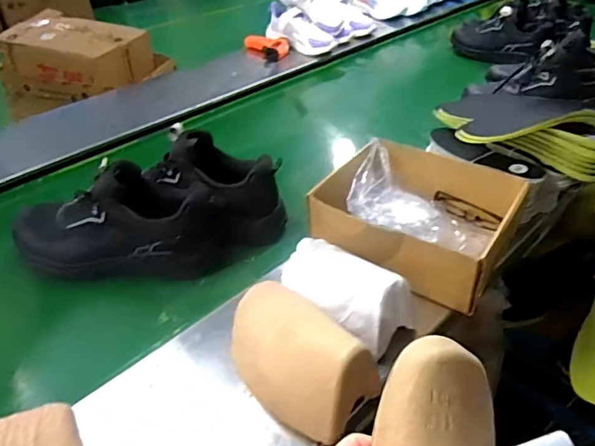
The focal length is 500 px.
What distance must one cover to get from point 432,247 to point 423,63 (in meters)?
1.256

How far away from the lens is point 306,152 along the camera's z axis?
4.075 feet

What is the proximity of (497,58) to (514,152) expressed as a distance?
70.7 cm

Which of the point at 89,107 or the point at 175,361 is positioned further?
the point at 89,107

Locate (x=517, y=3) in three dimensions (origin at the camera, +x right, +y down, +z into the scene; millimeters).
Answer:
(637, -638, 1364)

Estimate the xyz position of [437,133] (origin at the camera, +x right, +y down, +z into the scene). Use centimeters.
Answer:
(25.3, -16.4, 87.1)

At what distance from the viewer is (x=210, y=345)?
0.647 meters

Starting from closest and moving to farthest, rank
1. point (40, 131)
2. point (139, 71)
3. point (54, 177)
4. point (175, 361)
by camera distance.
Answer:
point (175, 361) < point (54, 177) < point (40, 131) < point (139, 71)

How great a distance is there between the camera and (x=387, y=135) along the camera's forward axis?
6.141 ft

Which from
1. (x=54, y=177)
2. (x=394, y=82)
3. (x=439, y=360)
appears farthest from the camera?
(x=394, y=82)

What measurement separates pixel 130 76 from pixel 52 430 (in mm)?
1723

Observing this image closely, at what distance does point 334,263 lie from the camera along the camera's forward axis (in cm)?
65.5

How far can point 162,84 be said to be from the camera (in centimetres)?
140.2

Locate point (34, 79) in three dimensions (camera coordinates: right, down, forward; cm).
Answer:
(-99.1, -55.1, 188.1)

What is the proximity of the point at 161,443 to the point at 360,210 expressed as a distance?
391 millimetres

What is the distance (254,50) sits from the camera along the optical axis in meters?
1.426

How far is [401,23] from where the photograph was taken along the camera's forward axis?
1.662 m

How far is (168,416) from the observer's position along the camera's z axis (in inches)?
23.40

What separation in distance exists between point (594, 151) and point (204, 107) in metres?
0.832

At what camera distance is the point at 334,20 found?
4.635ft

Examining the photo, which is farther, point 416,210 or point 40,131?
point 40,131

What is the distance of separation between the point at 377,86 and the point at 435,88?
0.214 metres

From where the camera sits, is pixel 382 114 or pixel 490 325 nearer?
pixel 490 325
